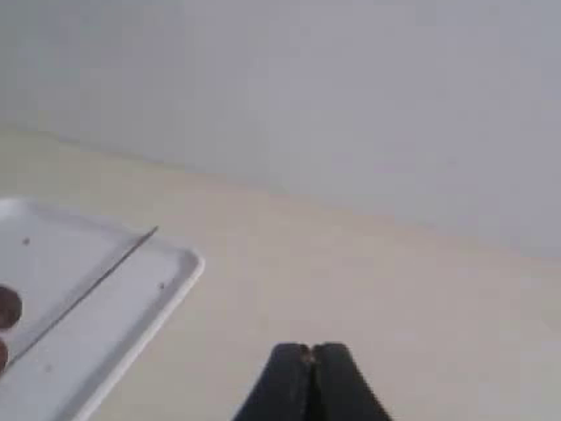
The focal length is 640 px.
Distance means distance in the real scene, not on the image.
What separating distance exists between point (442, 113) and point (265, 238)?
207mm

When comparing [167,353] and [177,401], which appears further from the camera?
[167,353]

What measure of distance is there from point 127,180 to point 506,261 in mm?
394

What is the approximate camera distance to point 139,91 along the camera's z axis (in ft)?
2.19

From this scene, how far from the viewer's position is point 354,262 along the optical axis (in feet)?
1.96

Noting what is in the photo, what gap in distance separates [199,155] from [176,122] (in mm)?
42

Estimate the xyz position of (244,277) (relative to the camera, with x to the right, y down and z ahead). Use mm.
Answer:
(-30, 56, 538)

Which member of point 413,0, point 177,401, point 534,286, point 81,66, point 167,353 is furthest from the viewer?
point 81,66

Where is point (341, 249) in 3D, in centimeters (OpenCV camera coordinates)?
(5.8, 3.8, 61.4)

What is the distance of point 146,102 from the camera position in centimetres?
67.3

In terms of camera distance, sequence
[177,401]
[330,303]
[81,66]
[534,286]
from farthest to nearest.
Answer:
[81,66] → [534,286] → [330,303] → [177,401]

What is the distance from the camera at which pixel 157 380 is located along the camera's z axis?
1.354 ft

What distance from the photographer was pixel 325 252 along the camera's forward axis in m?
0.60

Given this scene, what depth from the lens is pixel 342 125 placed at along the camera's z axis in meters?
0.64

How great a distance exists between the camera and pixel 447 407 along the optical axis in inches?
17.42

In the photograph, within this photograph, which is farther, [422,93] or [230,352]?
[422,93]

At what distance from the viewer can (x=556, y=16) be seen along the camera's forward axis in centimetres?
55.4

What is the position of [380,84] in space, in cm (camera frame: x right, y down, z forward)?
(9.6, -12.0, 61.5)

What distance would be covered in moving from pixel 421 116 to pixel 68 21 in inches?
14.03

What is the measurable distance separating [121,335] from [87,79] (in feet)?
1.07

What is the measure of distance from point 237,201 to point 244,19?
178 mm

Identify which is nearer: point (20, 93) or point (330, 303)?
point (330, 303)

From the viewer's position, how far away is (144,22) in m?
0.63
